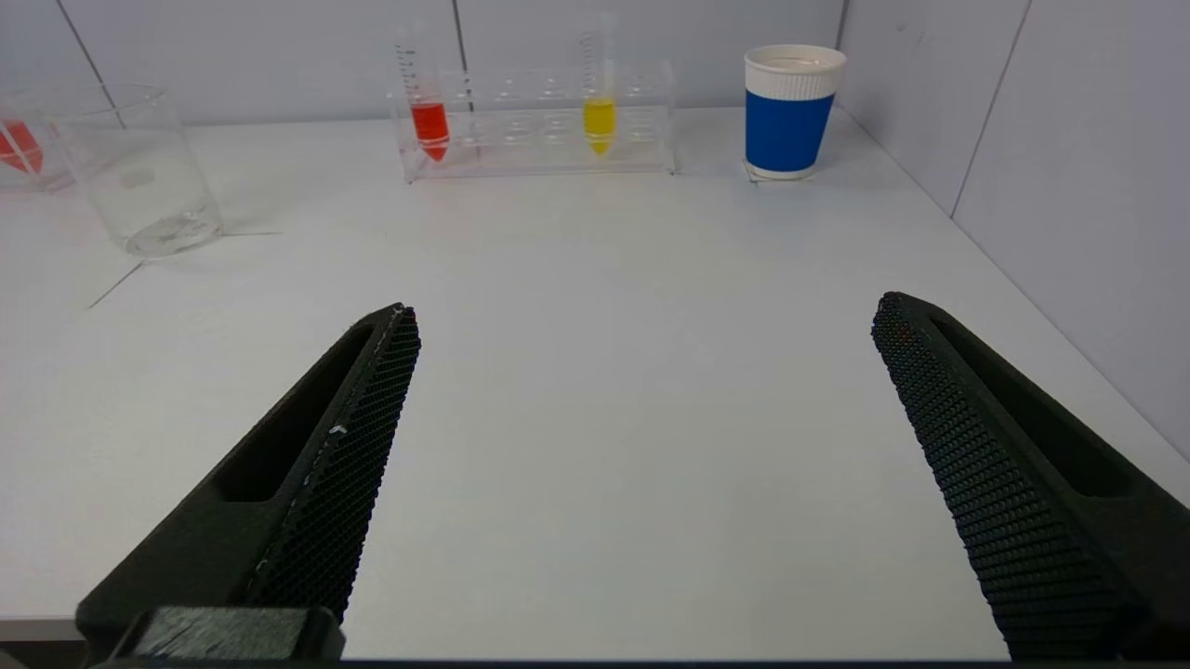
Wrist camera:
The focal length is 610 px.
Planning a pinch grasp: is the blue-and-white cup near (791, 71) narrower than the 0.1 m finger gap? True or false?
true
How long would the blue-and-white cup near (791, 71) be if I held it up to a ruler? Reply in plain English.
Estimated 0.107 m.
